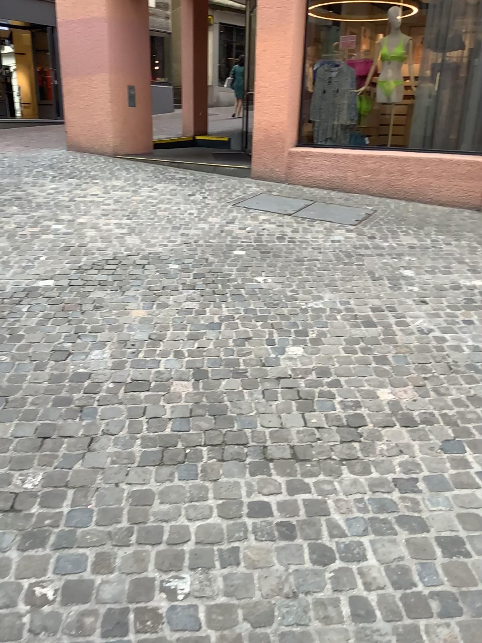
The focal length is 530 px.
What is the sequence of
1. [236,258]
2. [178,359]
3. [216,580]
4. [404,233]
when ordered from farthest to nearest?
[404,233] > [236,258] > [178,359] > [216,580]

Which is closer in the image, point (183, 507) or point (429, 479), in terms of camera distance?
point (183, 507)

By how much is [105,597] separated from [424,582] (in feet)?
3.22

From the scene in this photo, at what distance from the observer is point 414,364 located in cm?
283

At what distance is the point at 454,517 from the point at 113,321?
2.15 m

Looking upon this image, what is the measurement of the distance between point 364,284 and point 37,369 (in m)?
2.23

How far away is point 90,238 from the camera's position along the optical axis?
4.62 m

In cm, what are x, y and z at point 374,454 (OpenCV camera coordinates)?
(55, 58, 220)

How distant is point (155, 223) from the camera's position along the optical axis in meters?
4.99

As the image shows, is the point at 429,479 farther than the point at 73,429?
No

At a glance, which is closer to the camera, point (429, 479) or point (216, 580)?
point (216, 580)

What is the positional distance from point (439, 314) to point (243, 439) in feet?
5.64

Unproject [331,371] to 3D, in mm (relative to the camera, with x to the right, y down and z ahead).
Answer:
(473, 297, 2764)

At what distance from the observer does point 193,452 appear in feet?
7.27

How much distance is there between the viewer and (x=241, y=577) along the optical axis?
5.51 feet

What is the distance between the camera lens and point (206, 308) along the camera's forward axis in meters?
3.39

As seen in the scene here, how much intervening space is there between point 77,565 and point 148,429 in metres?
0.71

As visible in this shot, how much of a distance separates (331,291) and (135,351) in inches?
56.9

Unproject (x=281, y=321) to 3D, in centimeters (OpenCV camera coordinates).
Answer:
(25, 4, 325)

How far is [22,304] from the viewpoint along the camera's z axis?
3467 mm

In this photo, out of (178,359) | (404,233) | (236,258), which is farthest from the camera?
(404,233)

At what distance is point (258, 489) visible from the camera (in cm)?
202

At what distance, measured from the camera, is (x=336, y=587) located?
1646 millimetres
